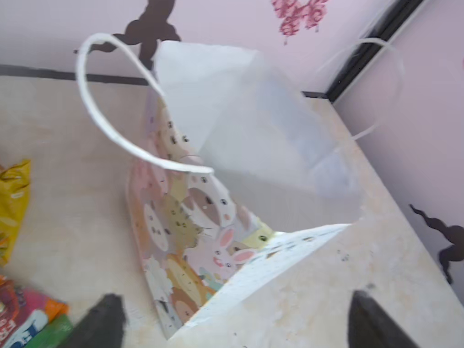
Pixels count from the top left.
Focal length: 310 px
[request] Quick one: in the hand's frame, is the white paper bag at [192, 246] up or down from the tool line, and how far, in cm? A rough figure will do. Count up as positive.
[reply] -12
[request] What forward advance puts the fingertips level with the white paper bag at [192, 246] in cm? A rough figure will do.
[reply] 14
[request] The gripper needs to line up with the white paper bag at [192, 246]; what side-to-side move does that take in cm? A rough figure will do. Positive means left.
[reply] 3
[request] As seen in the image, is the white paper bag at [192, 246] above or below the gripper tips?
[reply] above
